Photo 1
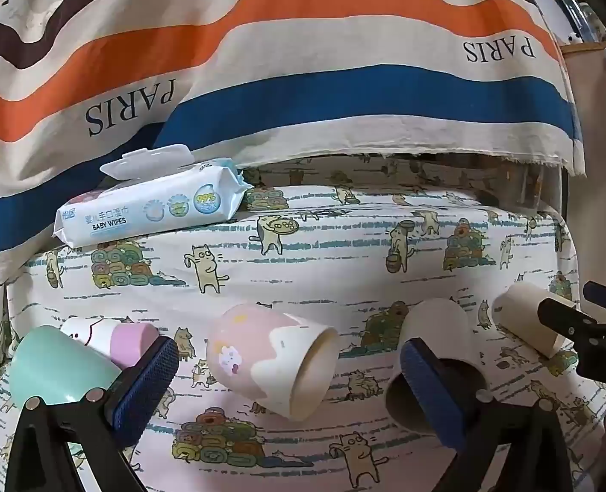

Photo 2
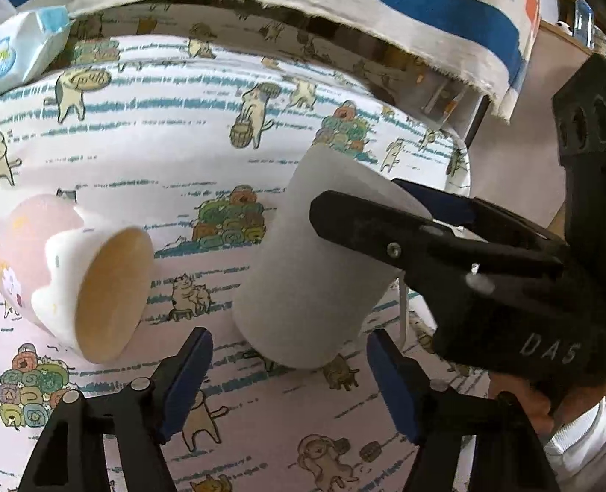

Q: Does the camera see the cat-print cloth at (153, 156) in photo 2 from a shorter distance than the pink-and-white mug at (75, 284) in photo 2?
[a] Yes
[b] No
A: [b]
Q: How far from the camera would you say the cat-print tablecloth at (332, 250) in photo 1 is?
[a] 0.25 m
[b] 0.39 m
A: [a]
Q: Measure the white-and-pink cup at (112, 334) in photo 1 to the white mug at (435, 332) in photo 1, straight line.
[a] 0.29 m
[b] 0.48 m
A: [a]
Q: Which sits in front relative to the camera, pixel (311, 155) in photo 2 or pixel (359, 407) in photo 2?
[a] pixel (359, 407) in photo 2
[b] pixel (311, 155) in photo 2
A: [b]
